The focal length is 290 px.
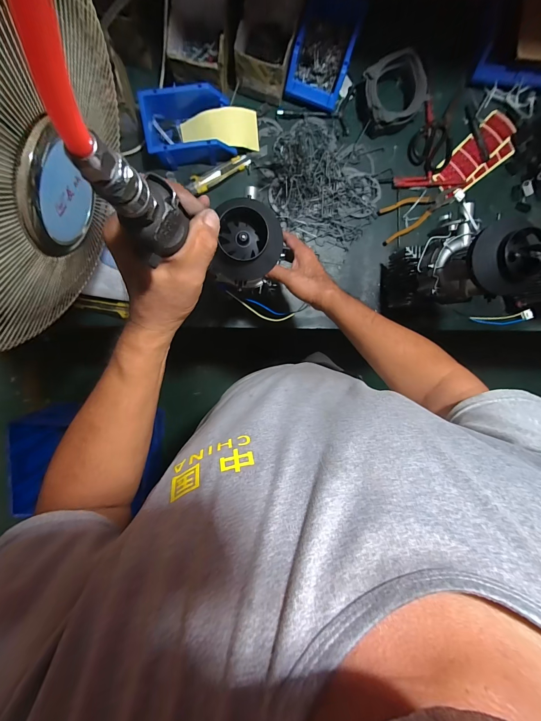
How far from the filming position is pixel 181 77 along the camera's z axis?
1.916 ft

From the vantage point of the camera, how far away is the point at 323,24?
61.9cm

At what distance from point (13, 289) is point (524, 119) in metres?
1.090

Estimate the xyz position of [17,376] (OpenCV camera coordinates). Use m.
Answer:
(-1.203, 0.077, 1.366)

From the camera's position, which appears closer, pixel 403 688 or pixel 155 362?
pixel 403 688

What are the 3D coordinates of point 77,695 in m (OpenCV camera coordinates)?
(-0.088, 0.153, 0.131)

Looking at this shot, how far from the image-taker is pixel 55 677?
13.7 cm

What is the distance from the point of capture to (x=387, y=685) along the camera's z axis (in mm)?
117

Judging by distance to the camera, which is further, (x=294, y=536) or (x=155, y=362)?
(x=155, y=362)

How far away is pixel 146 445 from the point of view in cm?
32.6

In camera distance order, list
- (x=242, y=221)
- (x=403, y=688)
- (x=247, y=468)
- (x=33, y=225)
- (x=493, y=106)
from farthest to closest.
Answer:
(x=493, y=106) > (x=242, y=221) > (x=33, y=225) > (x=247, y=468) > (x=403, y=688)

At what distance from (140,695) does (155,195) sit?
259 millimetres

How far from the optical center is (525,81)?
2.189ft

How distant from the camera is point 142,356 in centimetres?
27.3

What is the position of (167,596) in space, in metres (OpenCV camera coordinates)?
(-0.056, 0.128, 0.156)

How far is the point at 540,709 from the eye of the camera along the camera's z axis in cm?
10.7

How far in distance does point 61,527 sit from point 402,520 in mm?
273

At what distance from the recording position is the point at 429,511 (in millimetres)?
163

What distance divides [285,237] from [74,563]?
495mm

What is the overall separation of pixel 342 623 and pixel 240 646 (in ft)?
0.154

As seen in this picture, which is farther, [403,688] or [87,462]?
[87,462]

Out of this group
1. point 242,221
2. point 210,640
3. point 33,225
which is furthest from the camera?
point 242,221

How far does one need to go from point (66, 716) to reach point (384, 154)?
93.4cm
